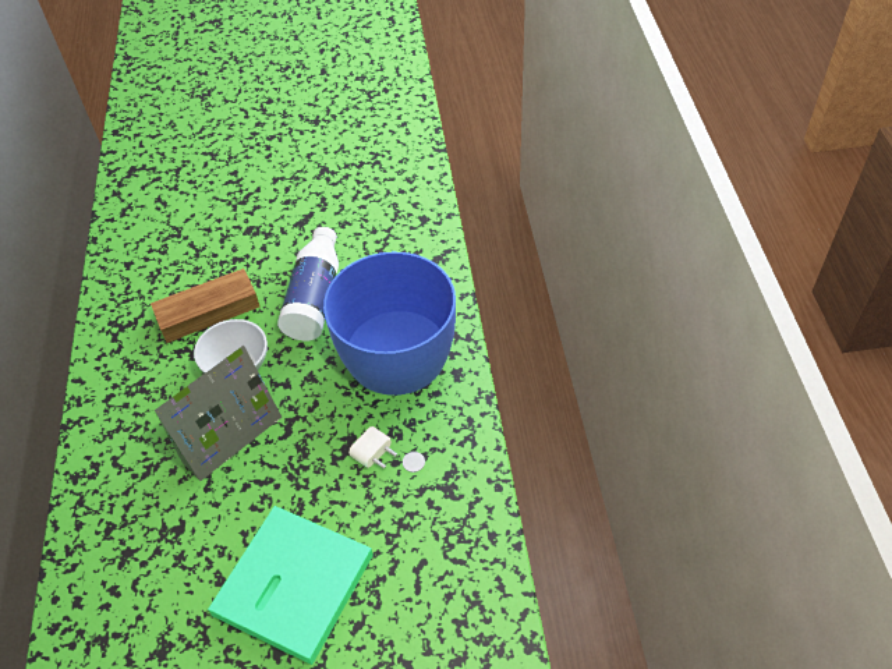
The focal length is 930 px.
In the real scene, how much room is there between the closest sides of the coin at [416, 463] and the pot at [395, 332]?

0.076 m

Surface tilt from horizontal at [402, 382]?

79 deg

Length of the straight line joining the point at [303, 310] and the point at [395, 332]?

0.114 m

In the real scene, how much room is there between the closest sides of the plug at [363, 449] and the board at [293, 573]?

0.086 m

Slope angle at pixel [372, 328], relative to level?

1 deg

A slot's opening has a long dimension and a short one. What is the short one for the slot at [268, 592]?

0.010 m

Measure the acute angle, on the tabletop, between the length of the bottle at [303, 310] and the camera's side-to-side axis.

83 deg

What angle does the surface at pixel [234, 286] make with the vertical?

90 deg

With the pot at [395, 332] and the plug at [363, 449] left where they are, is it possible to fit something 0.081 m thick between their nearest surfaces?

no

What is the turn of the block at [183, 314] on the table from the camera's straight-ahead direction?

67 deg

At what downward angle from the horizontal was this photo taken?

52 deg

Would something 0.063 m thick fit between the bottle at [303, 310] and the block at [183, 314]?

no

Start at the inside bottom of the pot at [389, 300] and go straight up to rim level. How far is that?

0.092 m

